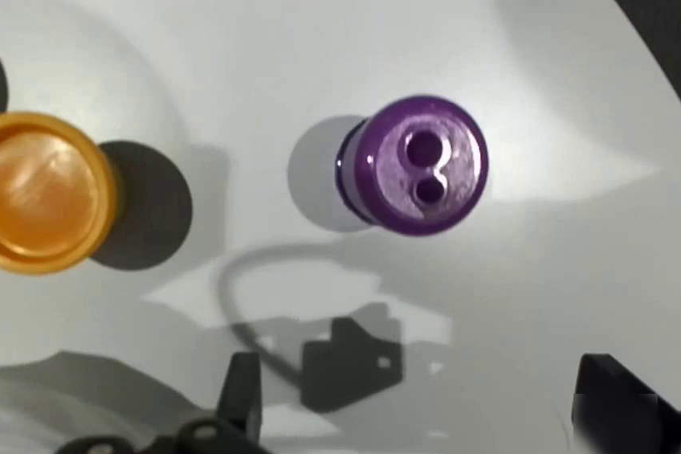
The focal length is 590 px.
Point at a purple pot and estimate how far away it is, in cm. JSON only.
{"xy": [412, 163], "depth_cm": 18.9}
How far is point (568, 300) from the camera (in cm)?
26.4
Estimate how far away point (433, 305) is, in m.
0.261
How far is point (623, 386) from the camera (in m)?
0.136
